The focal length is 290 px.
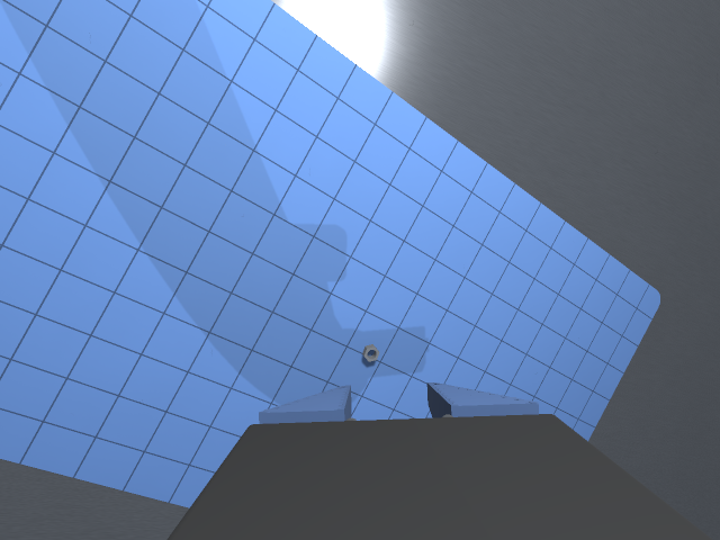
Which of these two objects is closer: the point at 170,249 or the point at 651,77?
the point at 170,249

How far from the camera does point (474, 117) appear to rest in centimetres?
26.4

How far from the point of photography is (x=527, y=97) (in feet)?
0.897

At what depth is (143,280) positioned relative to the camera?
0.217 m

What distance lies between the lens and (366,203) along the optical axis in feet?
0.815

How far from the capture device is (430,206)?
10.31 inches

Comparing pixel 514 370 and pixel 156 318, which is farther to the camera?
pixel 514 370

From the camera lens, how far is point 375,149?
0.245m

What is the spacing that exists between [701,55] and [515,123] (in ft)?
0.821

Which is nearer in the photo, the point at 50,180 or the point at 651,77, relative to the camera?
the point at 50,180

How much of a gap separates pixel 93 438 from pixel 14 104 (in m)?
0.243

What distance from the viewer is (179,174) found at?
0.215 metres

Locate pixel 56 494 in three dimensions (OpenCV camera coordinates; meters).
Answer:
(-0.234, 0.173, 0.220)

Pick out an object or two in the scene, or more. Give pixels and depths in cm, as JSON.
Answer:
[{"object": "nut", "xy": [370, 357], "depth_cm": 26.2}]

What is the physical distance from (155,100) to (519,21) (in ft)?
1.045

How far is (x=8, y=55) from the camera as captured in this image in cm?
18.6

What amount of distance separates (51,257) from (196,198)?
10.5 centimetres

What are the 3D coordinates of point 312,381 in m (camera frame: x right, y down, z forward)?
(-0.043, 0.100, 0.255)
